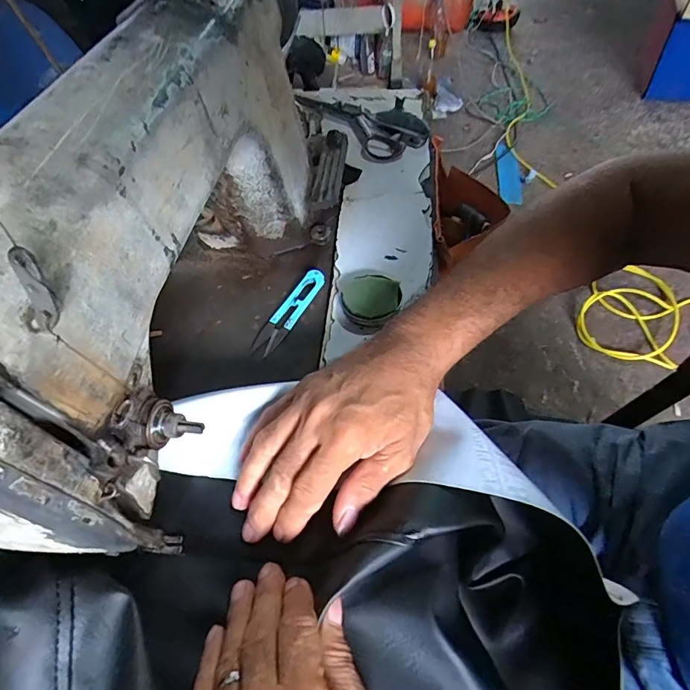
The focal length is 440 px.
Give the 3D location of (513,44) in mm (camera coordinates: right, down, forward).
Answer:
(827, -1473, 2146)

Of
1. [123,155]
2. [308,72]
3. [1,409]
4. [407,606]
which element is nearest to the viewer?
[1,409]

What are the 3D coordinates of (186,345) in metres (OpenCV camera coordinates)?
(-0.145, 0.000, 0.401)

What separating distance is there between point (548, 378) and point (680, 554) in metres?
0.85

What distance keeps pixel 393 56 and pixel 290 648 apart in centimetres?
239.5

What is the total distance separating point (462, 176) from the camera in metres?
0.55

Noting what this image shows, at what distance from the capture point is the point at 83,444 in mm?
171

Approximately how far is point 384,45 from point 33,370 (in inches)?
95.72

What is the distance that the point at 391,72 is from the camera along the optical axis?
82.73 inches

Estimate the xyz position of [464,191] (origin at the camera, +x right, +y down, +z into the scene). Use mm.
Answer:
(152, -194, 556)

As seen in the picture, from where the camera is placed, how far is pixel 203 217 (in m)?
0.44

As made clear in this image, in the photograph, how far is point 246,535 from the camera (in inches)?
11.48

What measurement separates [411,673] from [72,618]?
18.5 cm

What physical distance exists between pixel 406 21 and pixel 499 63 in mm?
506

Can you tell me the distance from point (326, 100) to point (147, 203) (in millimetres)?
510

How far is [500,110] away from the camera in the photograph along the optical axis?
184.0 cm

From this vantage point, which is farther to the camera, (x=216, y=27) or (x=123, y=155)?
(x=216, y=27)

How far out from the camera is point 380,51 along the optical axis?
2.11 meters

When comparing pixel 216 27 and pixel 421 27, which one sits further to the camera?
pixel 421 27

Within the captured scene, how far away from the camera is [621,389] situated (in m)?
1.15

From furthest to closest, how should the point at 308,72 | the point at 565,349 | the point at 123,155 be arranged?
the point at 308,72 → the point at 565,349 → the point at 123,155

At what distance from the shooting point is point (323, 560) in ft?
0.91
